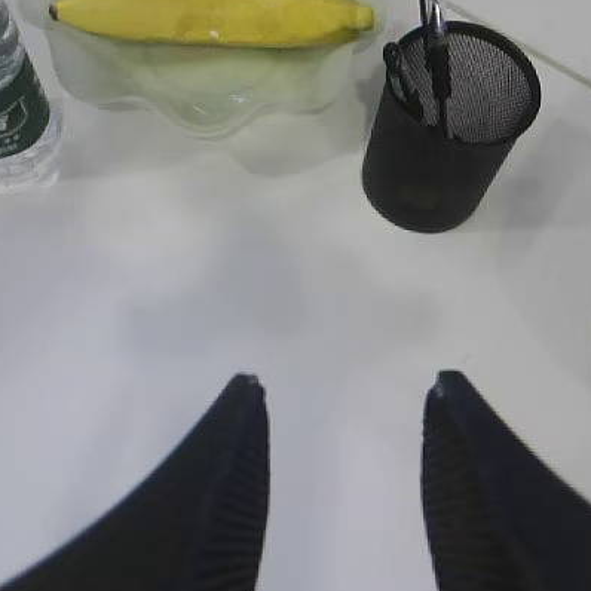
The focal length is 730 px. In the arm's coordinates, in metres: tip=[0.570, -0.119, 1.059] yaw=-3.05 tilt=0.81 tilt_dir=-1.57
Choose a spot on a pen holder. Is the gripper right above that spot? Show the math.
Pen holder: pixel (428, 175)
Going straight down, the gripper lands at: (282, 489)
Offset right in the image ~ 0.073 m
Offset up in the image ~ 0.157 m
Image right, in the arm's axes = (cos(yaw), sin(yaw)) = (cos(-3.05), sin(-3.05)) = (-0.996, -0.091)
Image up, in the arm's axes = (-sin(yaw), cos(yaw)) = (0.091, -0.996)
Move = offset right * image right + offset up * image up = 0.073 * (-0.996, -0.091) + 0.157 * (0.091, -0.996) = (-0.058, -0.163) m
Goal = tip + move = (0.570, -0.119) + (-0.058, -0.163) = (0.512, -0.282) m
Distance to move = sqrt((-0.058)**2 + (-0.163)**2) = 0.173 m
Lined up (within 0.02 m)? 0.173 >= 0.02, so no
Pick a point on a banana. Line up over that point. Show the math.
Banana: pixel (171, 12)
Going straight down, the gripper lands at: (282, 489)
Offset right in the image ~ -0.076 m
Offset up in the image ~ 0.284 m
Image right, in the arm's axes = (cos(yaw), sin(yaw)) = (cos(-3.05), sin(-3.05)) = (-0.996, -0.091)
Image up, in the arm's axes = (-sin(yaw), cos(yaw)) = (0.091, -0.996)
Move = offset right * image right + offset up * image up = -0.076 * (-0.996, -0.091) + 0.284 * (0.091, -0.996) = (0.102, -0.276) m
Goal = tip + move = (0.570, -0.119) + (0.102, -0.276) = (0.672, -0.395) m
Distance to move = sqrt(0.102**2 + (-0.276)**2) = 0.294 m
Lined up to begin with (within 0.02 m)? 0.294 >= 0.02, so no
